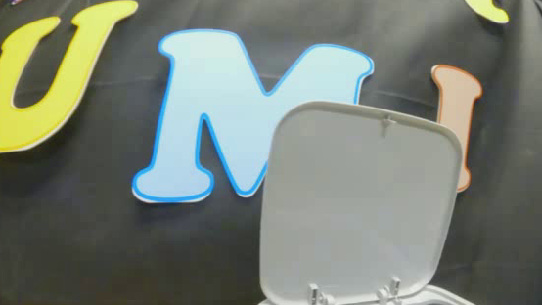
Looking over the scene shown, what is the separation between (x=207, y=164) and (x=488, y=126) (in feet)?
2.30

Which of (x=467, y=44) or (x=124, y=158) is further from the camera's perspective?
(x=467, y=44)

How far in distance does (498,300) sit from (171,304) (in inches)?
31.39

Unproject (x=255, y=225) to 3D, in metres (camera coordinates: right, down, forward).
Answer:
(-0.027, 0.136, 0.512)

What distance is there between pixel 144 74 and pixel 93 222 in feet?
0.91

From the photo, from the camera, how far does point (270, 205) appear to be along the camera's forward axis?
0.28 meters

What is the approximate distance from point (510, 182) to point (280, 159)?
0.72 metres

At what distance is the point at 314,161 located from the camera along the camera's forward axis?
0.938 ft

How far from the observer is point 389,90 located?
0.62 meters

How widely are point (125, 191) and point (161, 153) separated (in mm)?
88

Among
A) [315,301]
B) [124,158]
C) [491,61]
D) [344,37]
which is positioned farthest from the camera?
[491,61]

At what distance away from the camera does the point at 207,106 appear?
19.87 inches

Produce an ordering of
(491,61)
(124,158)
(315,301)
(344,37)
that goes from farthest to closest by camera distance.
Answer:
(491,61)
(344,37)
(124,158)
(315,301)

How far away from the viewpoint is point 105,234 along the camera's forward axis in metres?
0.46

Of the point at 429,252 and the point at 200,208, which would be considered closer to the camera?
the point at 429,252

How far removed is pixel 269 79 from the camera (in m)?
0.55

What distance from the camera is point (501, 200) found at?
646 mm

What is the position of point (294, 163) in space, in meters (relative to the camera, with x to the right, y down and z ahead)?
(0.021, 0.011, 0.281)

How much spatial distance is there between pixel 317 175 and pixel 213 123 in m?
0.27

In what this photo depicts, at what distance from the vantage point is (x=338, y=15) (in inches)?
23.04

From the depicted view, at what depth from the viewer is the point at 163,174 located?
0.48 metres

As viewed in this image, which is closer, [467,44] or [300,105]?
[300,105]

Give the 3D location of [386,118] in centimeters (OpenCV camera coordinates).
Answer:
(11.4, -4.2, 30.2)
